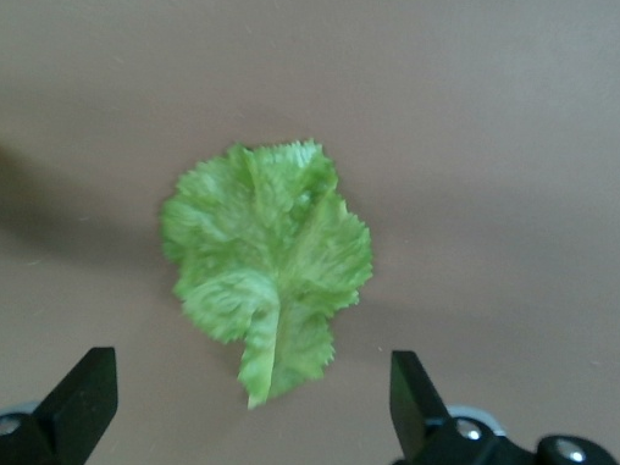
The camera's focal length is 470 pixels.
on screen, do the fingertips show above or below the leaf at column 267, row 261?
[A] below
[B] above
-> [A] below
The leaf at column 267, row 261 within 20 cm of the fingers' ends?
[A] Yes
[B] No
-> [A] Yes
